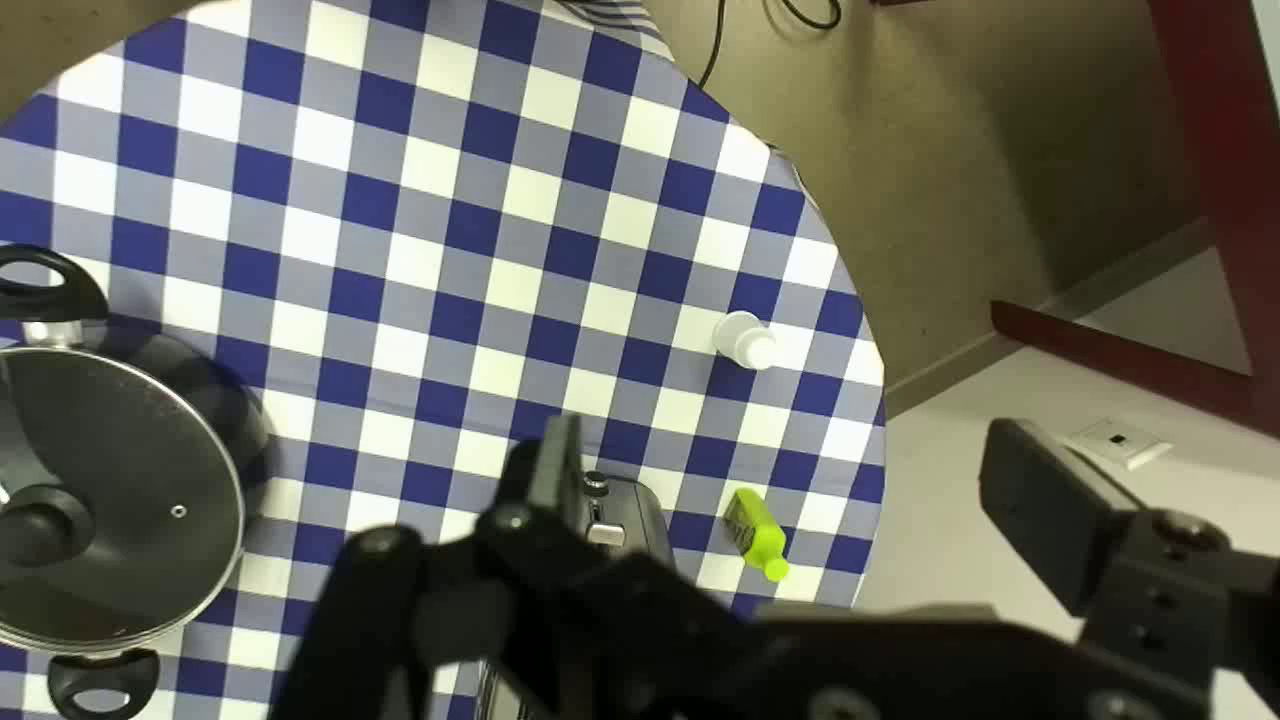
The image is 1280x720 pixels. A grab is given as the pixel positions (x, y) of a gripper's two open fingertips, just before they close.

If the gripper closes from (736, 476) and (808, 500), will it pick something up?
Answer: No

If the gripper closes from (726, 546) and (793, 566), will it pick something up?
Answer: Yes

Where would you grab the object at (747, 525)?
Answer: [[718, 553], [802, 551]]

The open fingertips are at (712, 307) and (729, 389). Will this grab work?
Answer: No

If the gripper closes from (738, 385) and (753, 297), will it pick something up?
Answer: Yes

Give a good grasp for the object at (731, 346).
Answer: [[740, 300], [751, 384]]

